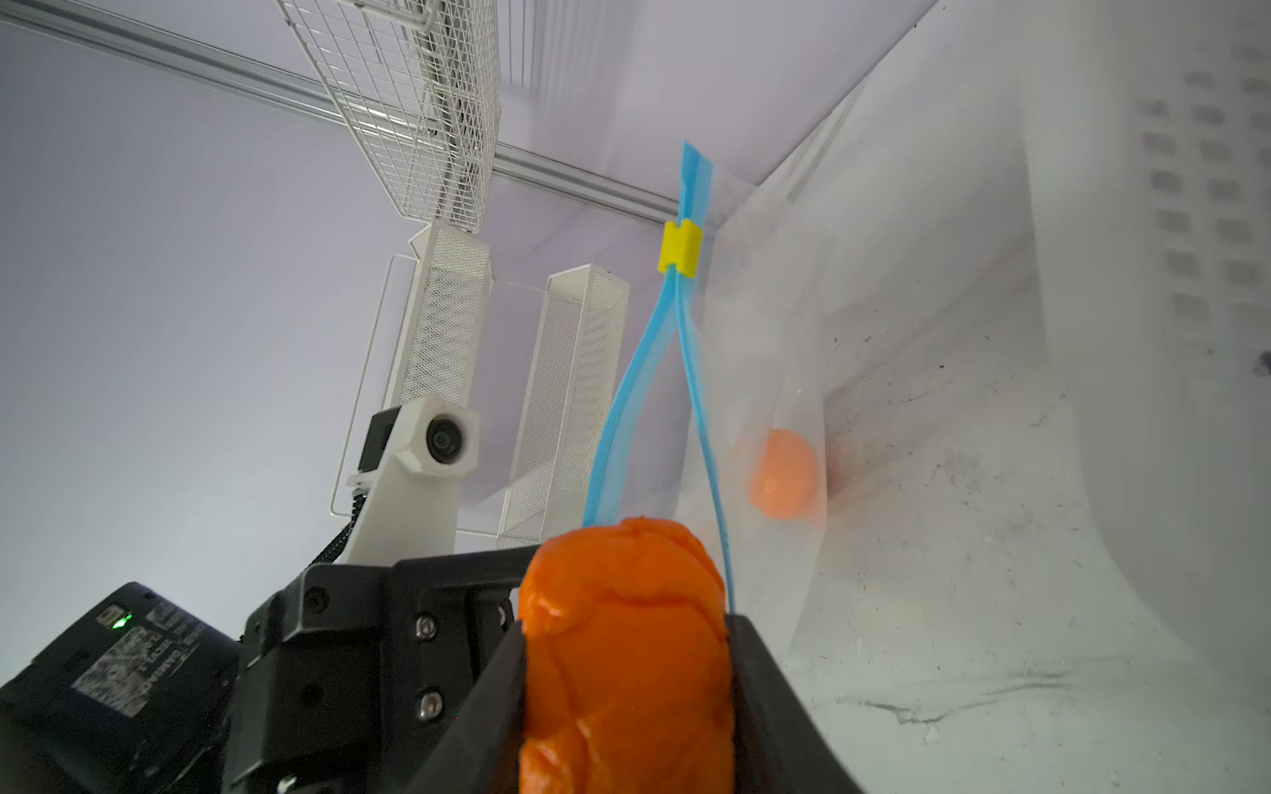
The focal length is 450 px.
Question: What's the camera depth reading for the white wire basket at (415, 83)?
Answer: Approximately 55 centimeters.

